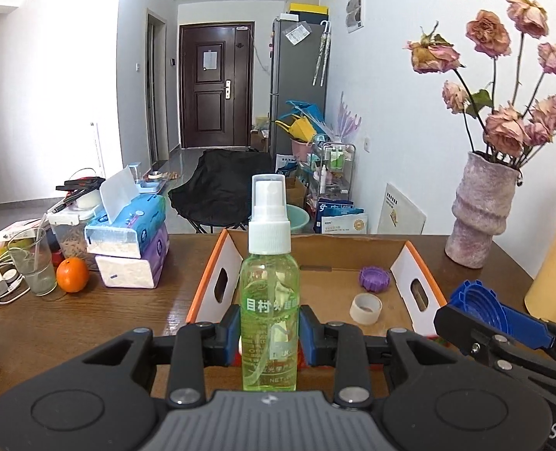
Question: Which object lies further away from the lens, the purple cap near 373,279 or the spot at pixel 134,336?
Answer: The purple cap near 373,279.

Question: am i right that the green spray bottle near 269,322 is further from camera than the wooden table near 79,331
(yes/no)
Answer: No.

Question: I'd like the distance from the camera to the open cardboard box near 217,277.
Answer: Around 15.7 inches.

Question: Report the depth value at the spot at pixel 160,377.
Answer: Around 11.5 inches.

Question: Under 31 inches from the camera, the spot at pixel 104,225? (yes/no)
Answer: Yes.

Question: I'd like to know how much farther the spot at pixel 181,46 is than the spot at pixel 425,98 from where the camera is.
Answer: Around 105.0 inches.

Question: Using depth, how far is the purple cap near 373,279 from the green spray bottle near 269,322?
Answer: Around 14.7 inches.

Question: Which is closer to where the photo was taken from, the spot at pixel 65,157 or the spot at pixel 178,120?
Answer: The spot at pixel 65,157.

